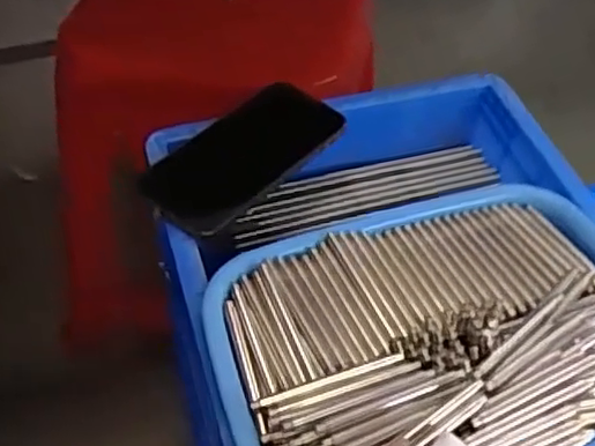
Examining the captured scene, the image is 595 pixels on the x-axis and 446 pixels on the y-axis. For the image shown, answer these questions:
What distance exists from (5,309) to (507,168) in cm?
70.9

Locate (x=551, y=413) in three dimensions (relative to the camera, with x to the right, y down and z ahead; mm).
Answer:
(142, 106, 412)

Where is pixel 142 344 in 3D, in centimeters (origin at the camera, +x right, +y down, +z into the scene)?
(-21.2, 16.7, 102.0)

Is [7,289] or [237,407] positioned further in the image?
[7,289]

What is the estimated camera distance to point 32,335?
1011 millimetres

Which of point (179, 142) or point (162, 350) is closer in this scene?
point (179, 142)

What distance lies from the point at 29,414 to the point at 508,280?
0.744 m

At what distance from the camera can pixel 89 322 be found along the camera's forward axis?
1.016 metres

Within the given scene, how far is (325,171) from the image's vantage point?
63.1 cm

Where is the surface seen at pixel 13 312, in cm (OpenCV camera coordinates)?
(-38.5, 12.1, 101.0)

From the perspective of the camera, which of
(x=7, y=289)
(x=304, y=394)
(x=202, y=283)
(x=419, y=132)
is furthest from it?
(x=7, y=289)

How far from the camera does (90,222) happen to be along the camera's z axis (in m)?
0.925

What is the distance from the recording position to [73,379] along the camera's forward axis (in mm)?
1017

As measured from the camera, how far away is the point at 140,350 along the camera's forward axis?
1.022 meters

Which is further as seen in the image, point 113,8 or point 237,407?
point 113,8

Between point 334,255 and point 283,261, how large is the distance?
3.6 centimetres

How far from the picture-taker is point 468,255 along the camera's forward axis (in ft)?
1.676

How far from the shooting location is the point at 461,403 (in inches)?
16.02

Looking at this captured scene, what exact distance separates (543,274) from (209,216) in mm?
229

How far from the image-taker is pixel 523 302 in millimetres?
486

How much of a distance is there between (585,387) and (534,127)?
244mm

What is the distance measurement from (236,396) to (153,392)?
0.635m

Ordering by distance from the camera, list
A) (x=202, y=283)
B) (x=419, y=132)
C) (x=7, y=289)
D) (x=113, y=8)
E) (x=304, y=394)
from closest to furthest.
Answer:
(x=304, y=394) < (x=202, y=283) < (x=419, y=132) < (x=113, y=8) < (x=7, y=289)
